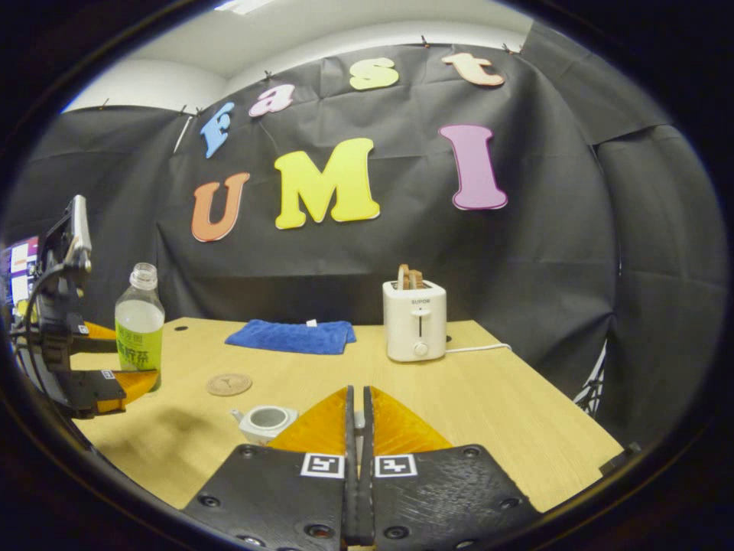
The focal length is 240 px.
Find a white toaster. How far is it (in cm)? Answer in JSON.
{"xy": [416, 314], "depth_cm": 44.2}
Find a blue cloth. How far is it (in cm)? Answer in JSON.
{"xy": [287, 337], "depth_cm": 60.6}
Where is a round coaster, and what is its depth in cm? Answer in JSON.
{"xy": [228, 383], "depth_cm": 36.1}
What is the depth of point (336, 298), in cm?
72.9
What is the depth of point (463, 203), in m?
0.574
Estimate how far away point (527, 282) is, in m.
0.565
